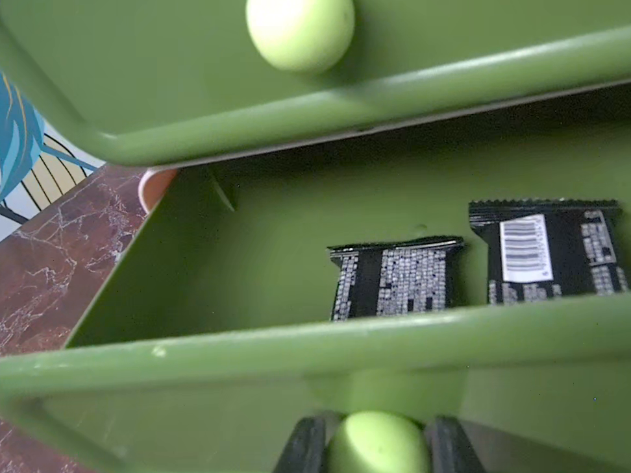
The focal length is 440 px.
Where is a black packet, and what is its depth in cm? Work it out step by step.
Location: (552, 239)
Edge pixels: (489, 253), (614, 242)
Size in pixels = √((614 − 489)² + (253 − 242)²) = 125 px
Actual size ≈ 3.9 cm
Depth = focal length × actual size / size in pixels = 440 × 3.9 / 125 = 13.7 cm
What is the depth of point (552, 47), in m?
0.105
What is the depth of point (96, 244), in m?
0.412
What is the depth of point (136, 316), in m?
0.151
